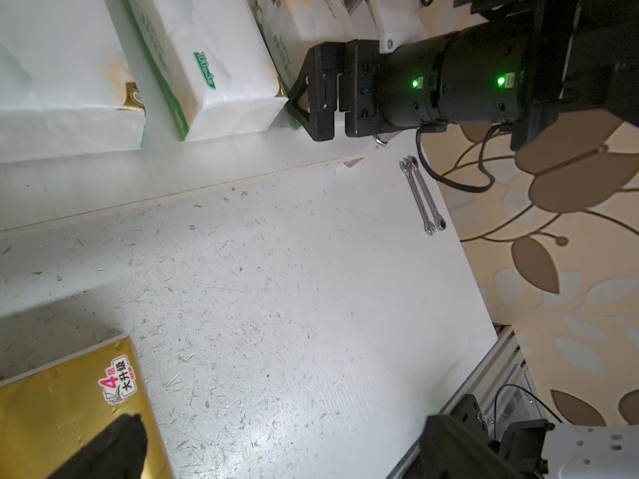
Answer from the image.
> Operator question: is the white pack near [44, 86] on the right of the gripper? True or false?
false
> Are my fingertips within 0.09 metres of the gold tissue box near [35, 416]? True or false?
false
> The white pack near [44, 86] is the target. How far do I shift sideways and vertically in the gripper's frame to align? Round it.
13 centimetres left, 10 centimetres up
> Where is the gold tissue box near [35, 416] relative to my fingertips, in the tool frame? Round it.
14 centimetres left, 6 centimetres down, 5 centimetres forward
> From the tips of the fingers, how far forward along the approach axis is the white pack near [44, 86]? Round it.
12 centimetres
